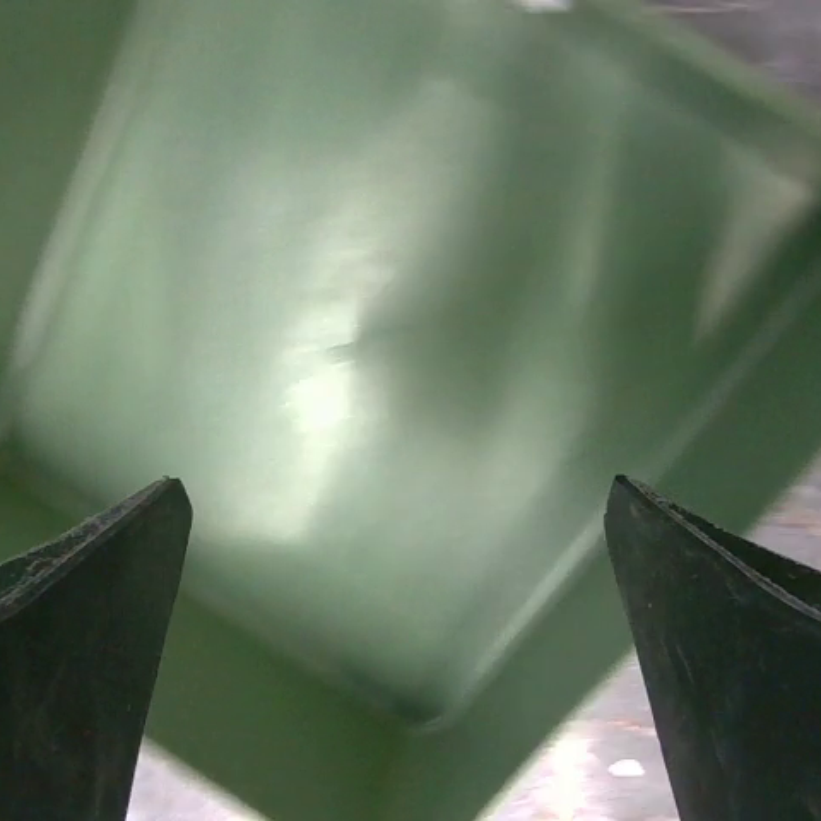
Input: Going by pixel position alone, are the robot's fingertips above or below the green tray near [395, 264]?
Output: below
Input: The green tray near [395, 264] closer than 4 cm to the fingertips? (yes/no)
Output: no
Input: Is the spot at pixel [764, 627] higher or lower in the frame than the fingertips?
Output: lower
